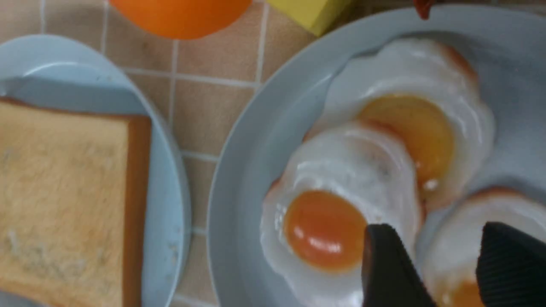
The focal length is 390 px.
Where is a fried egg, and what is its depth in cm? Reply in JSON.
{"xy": [344, 189], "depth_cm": 16.1}
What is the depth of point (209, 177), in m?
0.203
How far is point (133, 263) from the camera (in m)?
0.211
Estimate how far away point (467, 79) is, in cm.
14.9
